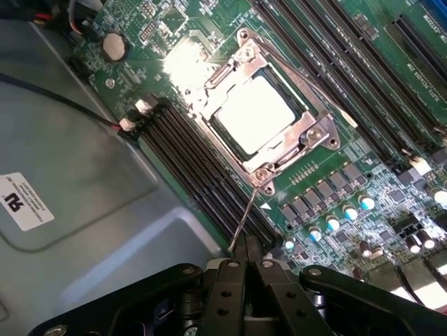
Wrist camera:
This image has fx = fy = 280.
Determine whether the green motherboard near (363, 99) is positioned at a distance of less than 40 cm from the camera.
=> yep
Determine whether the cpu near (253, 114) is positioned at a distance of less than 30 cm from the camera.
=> yep
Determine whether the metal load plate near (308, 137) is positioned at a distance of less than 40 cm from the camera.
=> yep
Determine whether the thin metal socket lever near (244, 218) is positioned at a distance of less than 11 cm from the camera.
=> nope
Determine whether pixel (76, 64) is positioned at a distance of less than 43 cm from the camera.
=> yep
